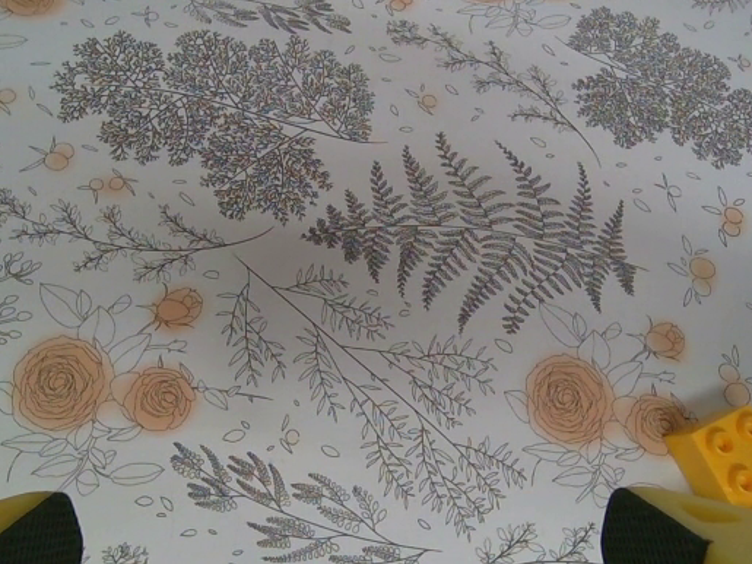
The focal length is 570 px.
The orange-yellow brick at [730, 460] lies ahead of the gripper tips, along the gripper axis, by 10.7 cm.
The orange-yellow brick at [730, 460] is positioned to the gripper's right.
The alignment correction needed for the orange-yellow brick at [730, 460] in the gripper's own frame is 15.9 cm to the right and 8.2 cm down.
